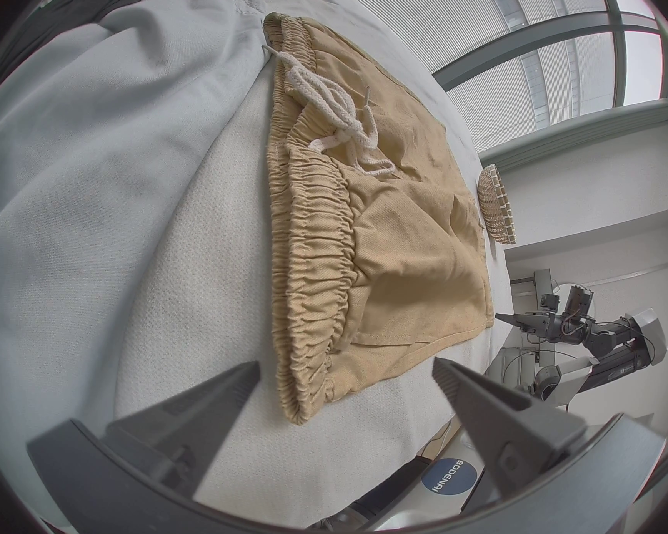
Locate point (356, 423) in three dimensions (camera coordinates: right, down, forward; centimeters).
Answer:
(1.5, 11.0, 11.7)

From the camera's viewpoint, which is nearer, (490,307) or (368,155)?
(368,155)

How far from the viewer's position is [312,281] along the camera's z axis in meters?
0.079

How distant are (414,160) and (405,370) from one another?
0.255 metres

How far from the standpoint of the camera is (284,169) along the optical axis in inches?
3.80

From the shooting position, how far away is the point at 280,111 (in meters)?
0.105

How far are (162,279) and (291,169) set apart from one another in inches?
3.05

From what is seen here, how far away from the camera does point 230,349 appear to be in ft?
0.270

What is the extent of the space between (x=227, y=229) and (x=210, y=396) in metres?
0.072

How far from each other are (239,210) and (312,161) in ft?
0.151

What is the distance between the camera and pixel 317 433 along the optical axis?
0.099 meters

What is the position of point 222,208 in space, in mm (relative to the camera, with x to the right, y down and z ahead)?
(-55, -28, 89)

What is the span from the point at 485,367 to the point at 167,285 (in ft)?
1.849

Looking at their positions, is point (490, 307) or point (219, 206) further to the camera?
point (490, 307)

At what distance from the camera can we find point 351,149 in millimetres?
125

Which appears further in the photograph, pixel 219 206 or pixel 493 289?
pixel 493 289

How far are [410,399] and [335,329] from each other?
0.140m

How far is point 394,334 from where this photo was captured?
142 mm

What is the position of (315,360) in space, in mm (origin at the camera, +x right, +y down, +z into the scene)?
(-8, 38, 77)

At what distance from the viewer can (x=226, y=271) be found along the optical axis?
0.087m

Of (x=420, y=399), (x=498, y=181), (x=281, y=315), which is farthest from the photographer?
(x=498, y=181)

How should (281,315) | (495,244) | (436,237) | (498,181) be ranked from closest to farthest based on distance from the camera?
1. (281,315)
2. (436,237)
3. (498,181)
4. (495,244)

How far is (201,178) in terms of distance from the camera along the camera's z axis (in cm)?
8.3
